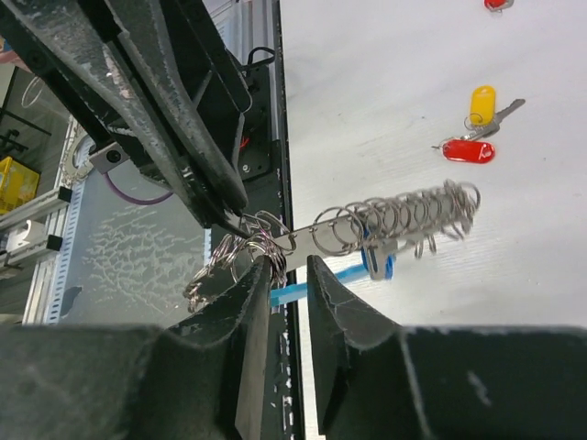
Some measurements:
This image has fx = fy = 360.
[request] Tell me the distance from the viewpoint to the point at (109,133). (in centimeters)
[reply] 14.8
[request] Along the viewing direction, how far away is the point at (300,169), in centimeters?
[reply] 46.9
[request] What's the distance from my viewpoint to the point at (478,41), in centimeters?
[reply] 39.9
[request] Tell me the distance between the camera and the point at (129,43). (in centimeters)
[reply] 10.5
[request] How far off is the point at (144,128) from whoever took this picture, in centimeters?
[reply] 9.9
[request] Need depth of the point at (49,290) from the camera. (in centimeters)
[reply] 66.9
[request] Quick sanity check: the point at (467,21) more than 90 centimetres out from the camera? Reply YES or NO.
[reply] NO
